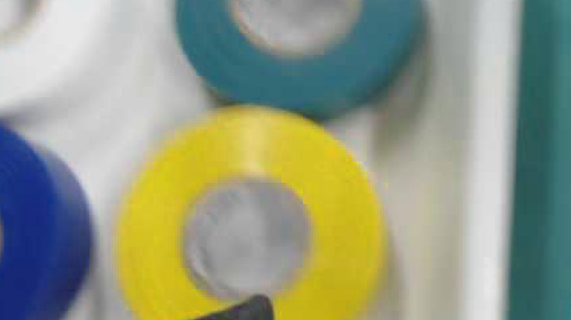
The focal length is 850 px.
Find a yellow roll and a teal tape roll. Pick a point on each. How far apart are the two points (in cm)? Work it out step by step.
Yellow roll: pixel (244, 142), depth ≈ 23.0 cm
Teal tape roll: pixel (304, 42), depth ≈ 23.5 cm
Offset across the image ≈ 3.3 cm
Depth offset = 23.5 − 23.0 = 0.5 cm
Distance = √(offset across the image² + depth offset²) = √(3.3² + 0.5²) = 3.3 cm
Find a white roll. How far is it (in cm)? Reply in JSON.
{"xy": [34, 62], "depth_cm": 23.7}
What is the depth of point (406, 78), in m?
0.249
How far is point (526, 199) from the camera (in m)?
0.244
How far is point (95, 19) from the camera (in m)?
0.236
